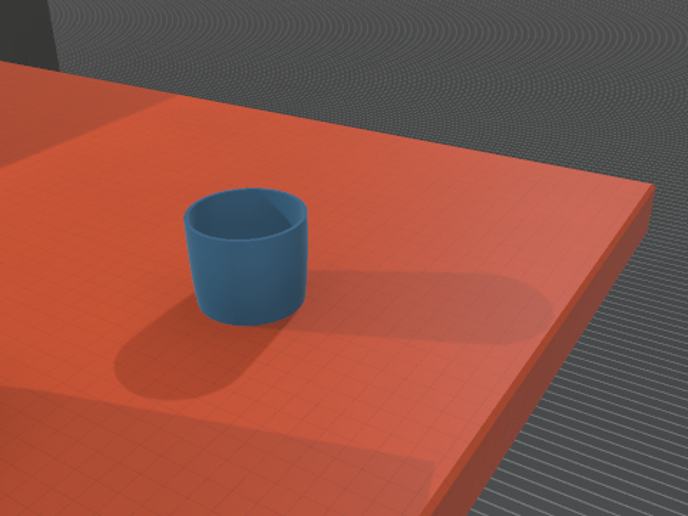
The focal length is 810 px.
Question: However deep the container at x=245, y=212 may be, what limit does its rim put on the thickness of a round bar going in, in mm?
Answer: about 45 mm

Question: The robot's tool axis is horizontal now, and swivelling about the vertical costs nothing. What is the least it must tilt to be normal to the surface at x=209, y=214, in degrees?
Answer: about 1 deg

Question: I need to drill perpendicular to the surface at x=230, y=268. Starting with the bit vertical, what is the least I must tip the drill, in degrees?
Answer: about 89 deg

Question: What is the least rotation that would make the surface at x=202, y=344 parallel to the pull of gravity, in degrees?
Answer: about 90 deg

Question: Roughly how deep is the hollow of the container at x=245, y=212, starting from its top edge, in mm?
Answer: about 32 mm

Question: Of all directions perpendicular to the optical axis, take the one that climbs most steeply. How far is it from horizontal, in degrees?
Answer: about 61 deg

